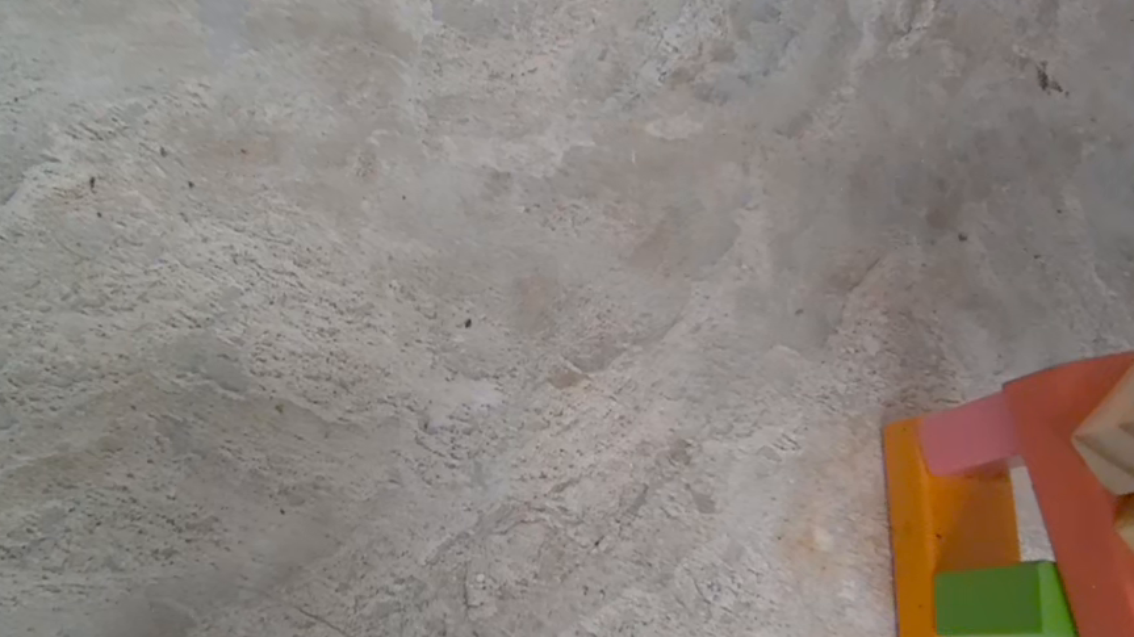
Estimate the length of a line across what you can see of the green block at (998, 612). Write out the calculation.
Real size ≈ 2.9 cm
Opposite edges: (937, 620), (1067, 605)
Size in the image = sqrt((1067 - 937)^2 + (620 - 605)^2) = 131 px
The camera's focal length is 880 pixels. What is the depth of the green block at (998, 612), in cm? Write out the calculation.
Depth = focal length * real size / size in the image = 880 * 2.9 / 131 = 19.5 cm
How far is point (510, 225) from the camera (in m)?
0.226
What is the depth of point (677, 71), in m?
0.251
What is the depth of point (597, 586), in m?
0.210
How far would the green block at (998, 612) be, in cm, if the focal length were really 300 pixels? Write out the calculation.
Depth = focal length * real size / size in the image = 300 * 2.9 / 131 = 6.6 cm
